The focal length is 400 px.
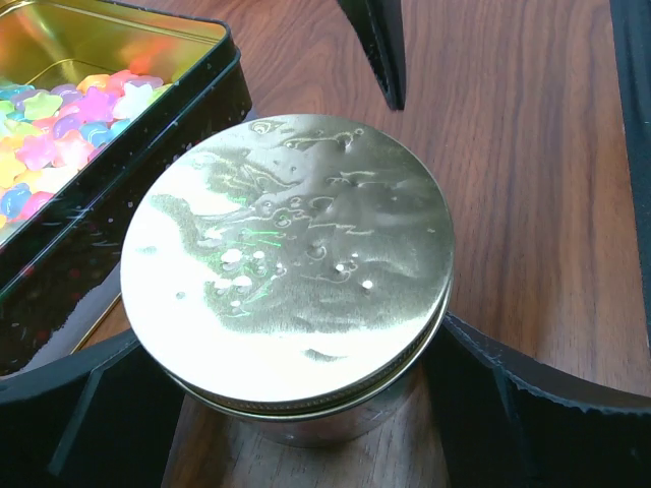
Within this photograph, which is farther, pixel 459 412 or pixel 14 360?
pixel 14 360

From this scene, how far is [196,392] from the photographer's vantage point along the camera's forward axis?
3.43 inches

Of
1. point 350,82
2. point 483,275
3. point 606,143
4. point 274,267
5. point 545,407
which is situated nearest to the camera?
point 545,407

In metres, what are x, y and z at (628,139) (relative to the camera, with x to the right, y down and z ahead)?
(0.147, -0.054, 0.195)

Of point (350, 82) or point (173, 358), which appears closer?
point (173, 358)

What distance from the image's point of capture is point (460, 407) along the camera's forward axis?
0.349ft

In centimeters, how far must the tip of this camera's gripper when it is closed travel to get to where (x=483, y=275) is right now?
7.3

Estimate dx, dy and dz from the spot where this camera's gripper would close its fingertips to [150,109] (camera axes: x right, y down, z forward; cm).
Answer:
(-6.2, -7.7, 0.3)

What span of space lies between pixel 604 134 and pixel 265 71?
196 millimetres

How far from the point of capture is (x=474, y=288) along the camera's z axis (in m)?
0.159

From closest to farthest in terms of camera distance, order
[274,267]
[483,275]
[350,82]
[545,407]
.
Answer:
1. [545,407]
2. [274,267]
3. [483,275]
4. [350,82]

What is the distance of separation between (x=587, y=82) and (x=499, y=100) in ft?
0.168

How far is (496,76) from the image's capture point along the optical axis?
22.9 cm

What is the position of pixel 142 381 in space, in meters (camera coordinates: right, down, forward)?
(-0.049, 0.035, 0.101)

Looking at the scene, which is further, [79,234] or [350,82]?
[350,82]

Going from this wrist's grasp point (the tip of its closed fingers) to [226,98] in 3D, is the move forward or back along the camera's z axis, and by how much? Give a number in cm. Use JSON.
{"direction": "forward", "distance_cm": 3.8}

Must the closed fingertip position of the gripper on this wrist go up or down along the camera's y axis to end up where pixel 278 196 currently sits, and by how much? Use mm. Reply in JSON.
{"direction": "up", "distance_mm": 37}

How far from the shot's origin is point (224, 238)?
96mm

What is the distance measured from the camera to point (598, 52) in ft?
0.764

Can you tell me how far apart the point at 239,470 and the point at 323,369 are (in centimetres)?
7.8

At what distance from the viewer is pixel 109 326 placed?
6.46 inches

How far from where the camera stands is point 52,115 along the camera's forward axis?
0.228 metres

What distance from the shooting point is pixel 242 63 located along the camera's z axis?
0.259 m

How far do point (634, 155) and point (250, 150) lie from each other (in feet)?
0.615

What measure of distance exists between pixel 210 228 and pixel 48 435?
2.03 inches

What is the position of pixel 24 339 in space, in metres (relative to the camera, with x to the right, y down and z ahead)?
(-0.108, 0.032, 0.137)
